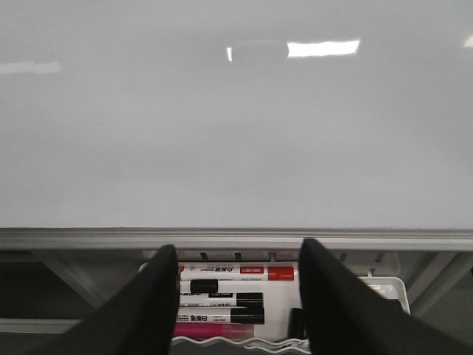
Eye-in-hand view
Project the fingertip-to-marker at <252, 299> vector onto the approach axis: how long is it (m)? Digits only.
0.241
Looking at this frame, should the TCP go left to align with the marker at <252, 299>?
No.
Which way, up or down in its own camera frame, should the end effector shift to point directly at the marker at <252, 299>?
down
